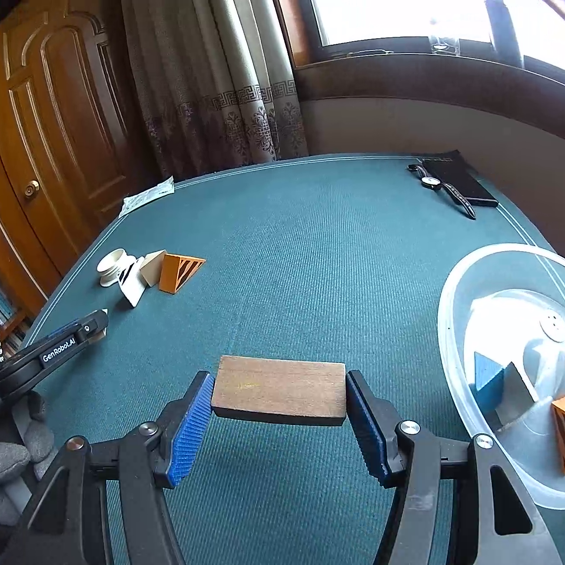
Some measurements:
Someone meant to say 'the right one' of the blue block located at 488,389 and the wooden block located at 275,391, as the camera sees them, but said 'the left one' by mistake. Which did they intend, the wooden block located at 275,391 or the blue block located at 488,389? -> the blue block
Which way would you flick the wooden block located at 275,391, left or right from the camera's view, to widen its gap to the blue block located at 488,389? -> left
